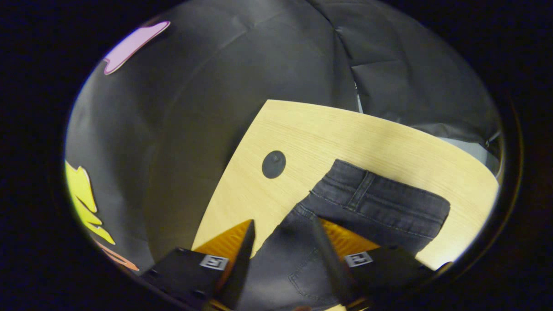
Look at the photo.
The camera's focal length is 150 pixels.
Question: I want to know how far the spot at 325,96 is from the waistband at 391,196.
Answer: 15.6in

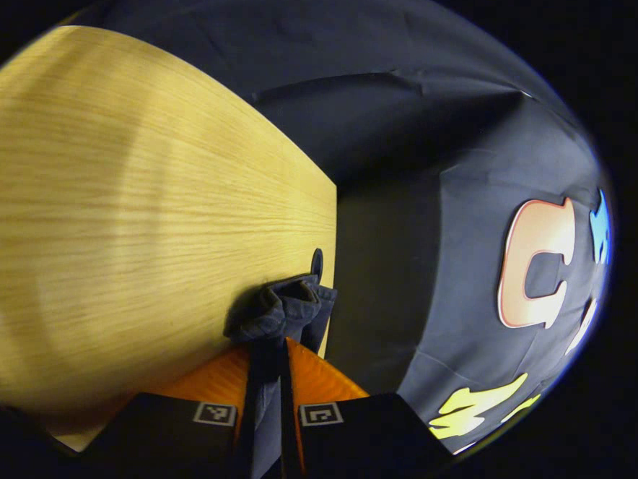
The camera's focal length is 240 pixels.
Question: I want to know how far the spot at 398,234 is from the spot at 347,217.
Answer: 4.5in

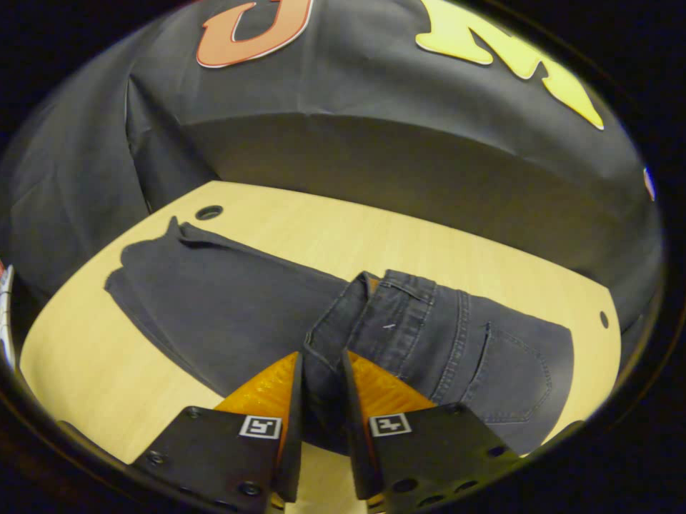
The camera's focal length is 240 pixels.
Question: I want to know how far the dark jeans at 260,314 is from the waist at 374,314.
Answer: 4.4in

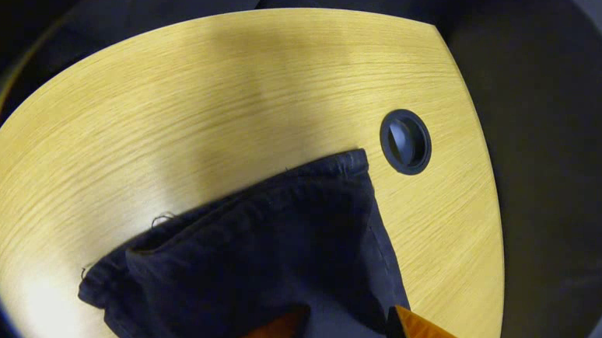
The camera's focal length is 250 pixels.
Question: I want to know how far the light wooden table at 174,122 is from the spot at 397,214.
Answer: 6.8in

